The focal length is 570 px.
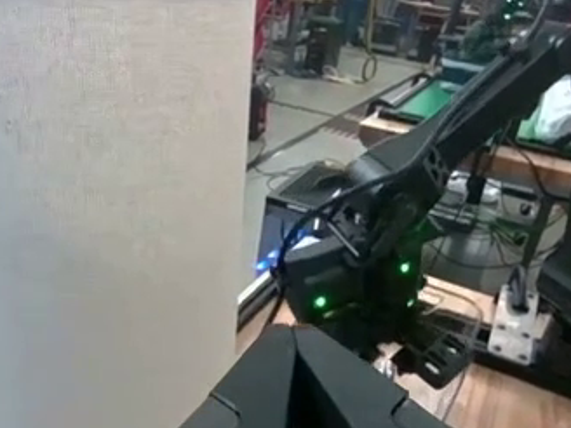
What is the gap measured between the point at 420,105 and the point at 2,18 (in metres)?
1.917

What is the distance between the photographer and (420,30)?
5455 millimetres

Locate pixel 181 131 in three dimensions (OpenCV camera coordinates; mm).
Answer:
(-39, -30, 208)

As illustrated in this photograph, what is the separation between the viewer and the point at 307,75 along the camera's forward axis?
5888 mm

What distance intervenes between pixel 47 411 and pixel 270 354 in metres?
0.183

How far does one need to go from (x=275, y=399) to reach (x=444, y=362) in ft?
1.685

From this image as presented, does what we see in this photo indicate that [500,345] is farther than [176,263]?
Yes

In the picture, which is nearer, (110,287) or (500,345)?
(110,287)

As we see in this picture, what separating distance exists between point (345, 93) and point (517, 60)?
5.103 m

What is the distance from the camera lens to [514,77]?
487mm

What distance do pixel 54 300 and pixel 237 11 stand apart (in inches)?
5.15

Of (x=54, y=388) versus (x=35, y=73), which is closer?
(x=35, y=73)

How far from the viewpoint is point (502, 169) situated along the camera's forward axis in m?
1.687

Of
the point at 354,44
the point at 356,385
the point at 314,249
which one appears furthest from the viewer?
the point at 354,44

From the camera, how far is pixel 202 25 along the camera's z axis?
0.201 m

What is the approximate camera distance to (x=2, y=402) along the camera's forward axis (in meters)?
0.231

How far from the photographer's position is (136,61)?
189mm

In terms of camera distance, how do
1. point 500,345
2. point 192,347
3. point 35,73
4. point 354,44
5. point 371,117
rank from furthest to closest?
point 354,44, point 371,117, point 500,345, point 192,347, point 35,73

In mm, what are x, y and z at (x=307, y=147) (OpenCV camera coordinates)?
(147, -478, 4159)

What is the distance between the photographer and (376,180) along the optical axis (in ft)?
1.583

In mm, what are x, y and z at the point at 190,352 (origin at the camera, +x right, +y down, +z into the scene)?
(-44, 64, 253)

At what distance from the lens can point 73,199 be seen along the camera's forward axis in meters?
0.196

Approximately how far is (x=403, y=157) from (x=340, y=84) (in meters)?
5.364
